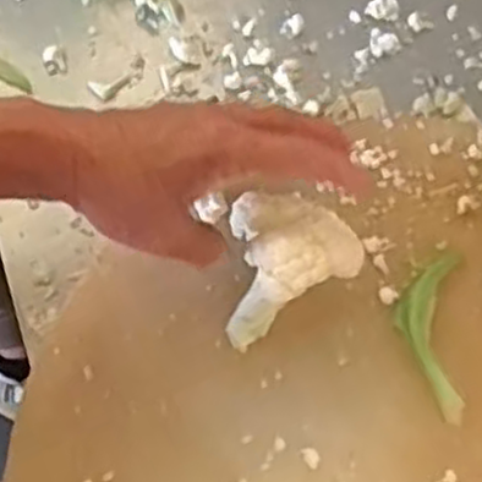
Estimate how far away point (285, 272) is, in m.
0.421
